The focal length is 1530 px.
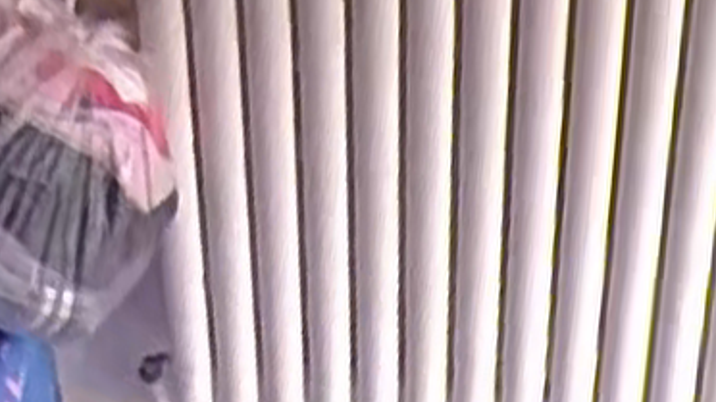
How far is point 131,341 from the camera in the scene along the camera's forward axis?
2041 millimetres

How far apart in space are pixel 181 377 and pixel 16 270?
41.0 cm

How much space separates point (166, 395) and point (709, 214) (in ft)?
2.55

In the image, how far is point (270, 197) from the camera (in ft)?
6.09

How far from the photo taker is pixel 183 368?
202.3 centimetres

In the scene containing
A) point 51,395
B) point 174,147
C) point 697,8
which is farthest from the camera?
point 51,395

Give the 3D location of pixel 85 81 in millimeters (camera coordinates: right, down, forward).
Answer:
(-306, -134, 1732)

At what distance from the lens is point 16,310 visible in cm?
171.1

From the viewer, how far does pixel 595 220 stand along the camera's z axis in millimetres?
1880

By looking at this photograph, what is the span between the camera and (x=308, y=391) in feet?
6.54

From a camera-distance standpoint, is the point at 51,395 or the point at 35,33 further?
the point at 51,395

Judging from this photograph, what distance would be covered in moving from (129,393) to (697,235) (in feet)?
2.68

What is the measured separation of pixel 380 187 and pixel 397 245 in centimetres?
8.5

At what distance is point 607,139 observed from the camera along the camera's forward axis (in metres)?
1.83

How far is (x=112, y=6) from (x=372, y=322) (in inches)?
19.96

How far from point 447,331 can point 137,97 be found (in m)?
0.51

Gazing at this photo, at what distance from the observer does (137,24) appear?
180.1 cm

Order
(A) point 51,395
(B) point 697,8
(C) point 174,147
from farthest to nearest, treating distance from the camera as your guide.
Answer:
(A) point 51,395, (C) point 174,147, (B) point 697,8

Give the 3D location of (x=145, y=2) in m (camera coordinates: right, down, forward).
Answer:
(-0.245, -0.228, 1.773)

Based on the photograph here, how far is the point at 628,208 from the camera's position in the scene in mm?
1885

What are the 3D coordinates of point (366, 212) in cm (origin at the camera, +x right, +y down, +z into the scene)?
(1.1, 1.4, 187.2)

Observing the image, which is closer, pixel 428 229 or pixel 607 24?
pixel 607 24

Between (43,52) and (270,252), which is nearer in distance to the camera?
(43,52)
